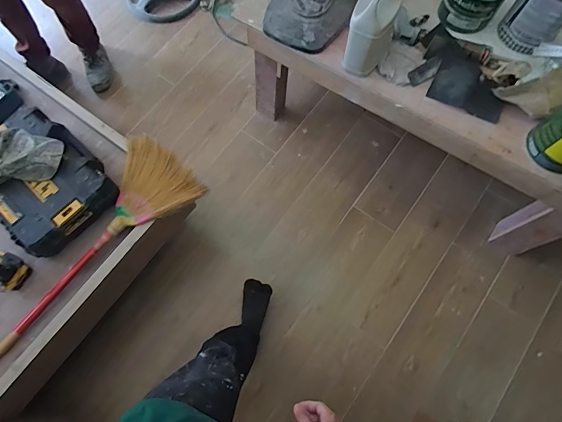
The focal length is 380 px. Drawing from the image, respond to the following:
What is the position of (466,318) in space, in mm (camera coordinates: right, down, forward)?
(680, 397, 1477)

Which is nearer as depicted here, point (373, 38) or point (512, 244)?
point (373, 38)

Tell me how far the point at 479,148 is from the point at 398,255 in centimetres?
54.9

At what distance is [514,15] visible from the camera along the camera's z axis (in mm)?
1154

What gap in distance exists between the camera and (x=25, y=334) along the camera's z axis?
3.298 ft

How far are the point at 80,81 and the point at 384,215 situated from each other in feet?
4.823

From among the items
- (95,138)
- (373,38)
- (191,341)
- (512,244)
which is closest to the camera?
(373,38)

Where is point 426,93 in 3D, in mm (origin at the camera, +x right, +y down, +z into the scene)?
(428, -346, 1171)

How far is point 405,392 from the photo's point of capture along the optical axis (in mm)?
1396

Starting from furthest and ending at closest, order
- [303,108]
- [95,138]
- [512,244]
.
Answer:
1. [303,108]
2. [512,244]
3. [95,138]

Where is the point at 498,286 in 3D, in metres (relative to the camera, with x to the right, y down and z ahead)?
(0.818, 0.287, 1.521)

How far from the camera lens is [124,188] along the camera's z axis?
117.0 cm

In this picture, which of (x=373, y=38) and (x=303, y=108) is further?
(x=303, y=108)

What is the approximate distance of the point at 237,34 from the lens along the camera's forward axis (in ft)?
6.233

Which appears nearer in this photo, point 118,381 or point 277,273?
point 118,381

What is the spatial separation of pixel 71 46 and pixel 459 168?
1.823 m

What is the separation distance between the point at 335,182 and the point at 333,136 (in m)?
0.222

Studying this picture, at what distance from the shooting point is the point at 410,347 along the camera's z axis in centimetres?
144.8

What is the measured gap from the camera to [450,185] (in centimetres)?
164.8

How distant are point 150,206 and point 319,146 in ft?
2.757

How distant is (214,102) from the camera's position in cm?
174.2

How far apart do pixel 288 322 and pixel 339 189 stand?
1.900ft

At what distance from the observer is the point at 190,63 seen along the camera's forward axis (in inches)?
70.14
